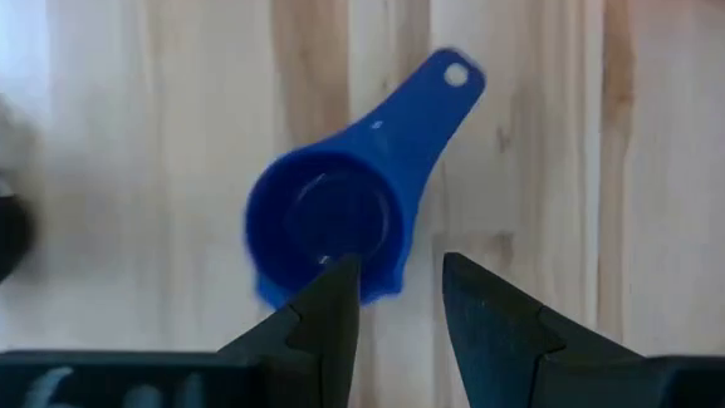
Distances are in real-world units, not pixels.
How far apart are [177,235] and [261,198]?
0.086m

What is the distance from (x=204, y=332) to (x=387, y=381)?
0.112 metres

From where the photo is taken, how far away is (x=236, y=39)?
22.6 cm

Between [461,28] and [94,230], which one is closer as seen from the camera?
[461,28]

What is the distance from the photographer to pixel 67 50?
0.237 meters

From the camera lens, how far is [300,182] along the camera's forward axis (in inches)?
8.31

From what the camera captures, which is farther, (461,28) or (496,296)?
(461,28)

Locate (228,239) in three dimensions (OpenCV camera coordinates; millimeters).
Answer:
(-78, 20, 237)

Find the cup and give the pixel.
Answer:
(329,217)

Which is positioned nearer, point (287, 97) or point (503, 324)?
point (503, 324)

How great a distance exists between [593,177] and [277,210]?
166 mm

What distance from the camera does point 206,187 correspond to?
23.6 centimetres

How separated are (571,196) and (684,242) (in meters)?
0.064

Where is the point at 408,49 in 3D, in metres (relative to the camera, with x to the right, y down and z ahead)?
(0.025, -0.083, 0.217)

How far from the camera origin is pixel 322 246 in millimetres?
226

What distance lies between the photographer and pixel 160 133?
0.236 m

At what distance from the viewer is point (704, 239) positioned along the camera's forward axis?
0.688 feet

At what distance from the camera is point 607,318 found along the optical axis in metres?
0.218
